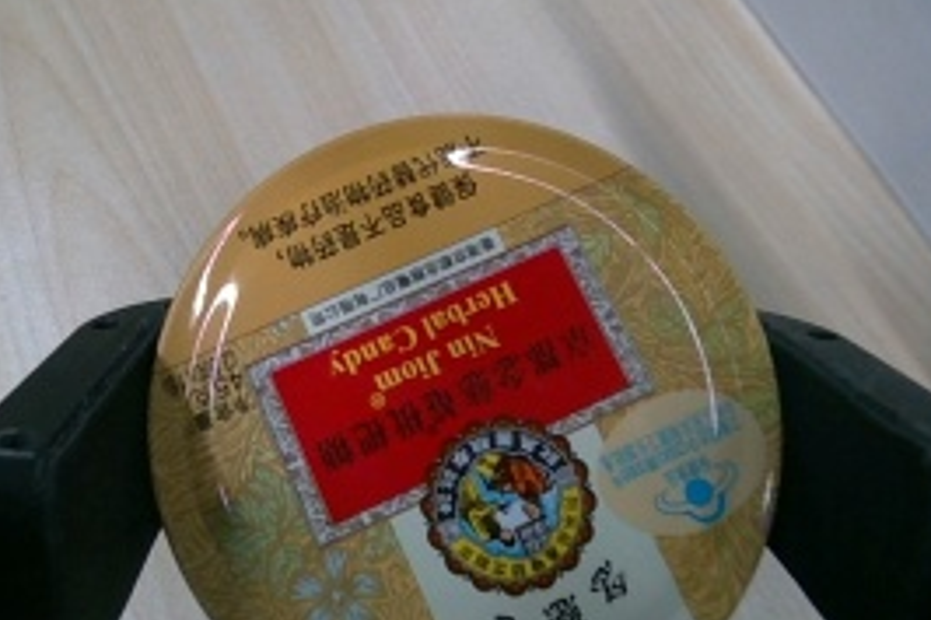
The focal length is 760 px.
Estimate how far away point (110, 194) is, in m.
0.167
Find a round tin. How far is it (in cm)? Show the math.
Location: (463, 439)
Edge pixels: (152, 411), (778, 411)
Span in pixels = 778 - 152 = 626 px
Actual span ~ 6.6 cm
Distance = focal length * actual span / span in pixels = 760 * 6.6 / 626 = 8.0 cm
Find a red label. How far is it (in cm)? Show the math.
Location: (491, 352)
Edge pixels: (301, 450), (593, 312)
Span in pixels = sqrt((593 - 301)**2 + (450 - 312)**2) = 323 px
Actual span ~ 3.4 cm
Distance = focal length * actual span / span in pixels = 760 * 3.4 / 323 = 8.0 cm
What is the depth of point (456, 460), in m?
0.078
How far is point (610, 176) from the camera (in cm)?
8.3
